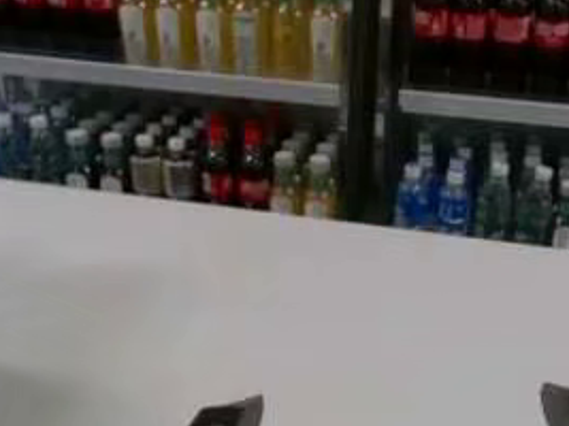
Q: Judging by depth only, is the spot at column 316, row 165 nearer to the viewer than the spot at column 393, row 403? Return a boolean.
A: false
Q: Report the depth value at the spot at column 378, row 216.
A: about 1.34 m
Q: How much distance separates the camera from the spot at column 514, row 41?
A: about 1.20 m
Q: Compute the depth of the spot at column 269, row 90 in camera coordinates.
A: about 1.33 m
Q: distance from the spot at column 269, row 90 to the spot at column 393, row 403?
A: about 0.99 m
